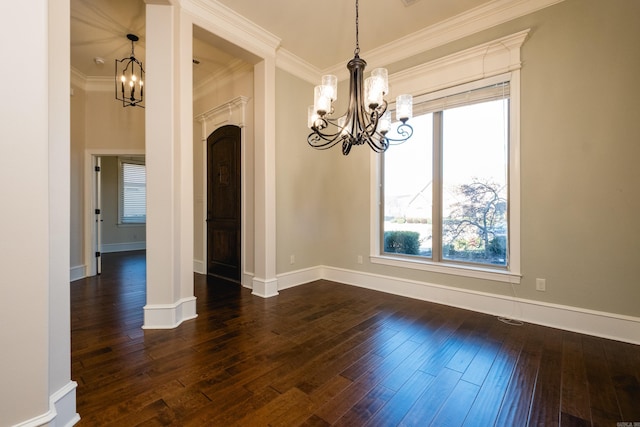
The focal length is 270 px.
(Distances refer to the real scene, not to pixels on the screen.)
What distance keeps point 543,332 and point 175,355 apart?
3.18 metres

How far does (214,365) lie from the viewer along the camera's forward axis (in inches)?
77.0

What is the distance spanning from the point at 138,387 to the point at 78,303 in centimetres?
235

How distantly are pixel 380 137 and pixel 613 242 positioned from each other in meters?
2.20

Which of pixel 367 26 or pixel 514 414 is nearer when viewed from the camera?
pixel 514 414

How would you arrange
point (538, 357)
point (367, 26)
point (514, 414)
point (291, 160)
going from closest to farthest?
point (514, 414) → point (538, 357) → point (367, 26) → point (291, 160)

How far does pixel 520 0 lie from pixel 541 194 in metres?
1.96

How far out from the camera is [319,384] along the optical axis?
5.74 feet

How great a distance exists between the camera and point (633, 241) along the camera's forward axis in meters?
2.27

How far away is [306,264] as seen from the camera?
424 centimetres

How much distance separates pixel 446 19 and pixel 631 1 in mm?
1498

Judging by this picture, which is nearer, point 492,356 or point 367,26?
point 492,356

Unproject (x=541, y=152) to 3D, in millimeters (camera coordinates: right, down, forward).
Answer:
(2168, -597, 2658)

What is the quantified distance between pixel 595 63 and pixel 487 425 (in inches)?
121

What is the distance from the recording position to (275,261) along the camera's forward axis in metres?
3.74

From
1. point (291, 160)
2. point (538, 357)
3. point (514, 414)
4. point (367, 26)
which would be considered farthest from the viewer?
point (291, 160)

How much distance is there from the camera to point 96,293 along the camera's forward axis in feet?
12.1

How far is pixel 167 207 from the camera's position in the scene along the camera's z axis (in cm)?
259

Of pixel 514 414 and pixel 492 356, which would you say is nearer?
pixel 514 414

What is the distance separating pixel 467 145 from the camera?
3.21 m

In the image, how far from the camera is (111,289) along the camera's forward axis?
12.8 feet

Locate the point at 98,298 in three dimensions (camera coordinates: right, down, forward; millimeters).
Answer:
(-2832, 1087, 3473)

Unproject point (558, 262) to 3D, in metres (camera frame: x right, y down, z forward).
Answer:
(2.26, 0.46, 2.58)
